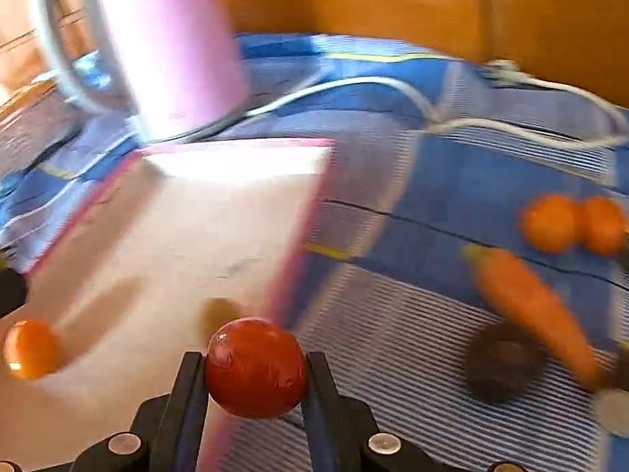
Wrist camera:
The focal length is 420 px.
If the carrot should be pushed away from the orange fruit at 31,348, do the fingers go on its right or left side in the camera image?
Left
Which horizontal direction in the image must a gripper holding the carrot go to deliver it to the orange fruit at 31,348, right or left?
Left
